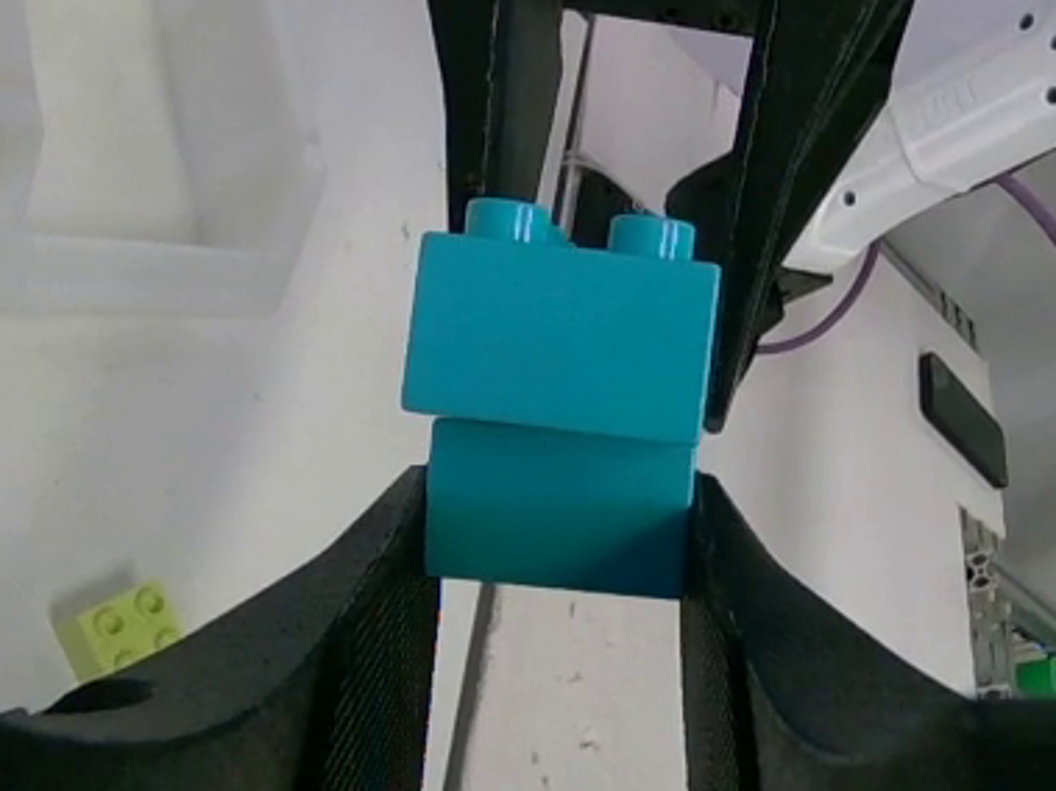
Question: In this image, is the cyan lego at pixel x=558, y=355 narrower than 0.02 metres? Reply YES or NO.
Answer: NO

Question: What distance is the cyan lego at pixel x=558, y=355 from the camera at? In metres, please.
Answer: around 0.114 metres

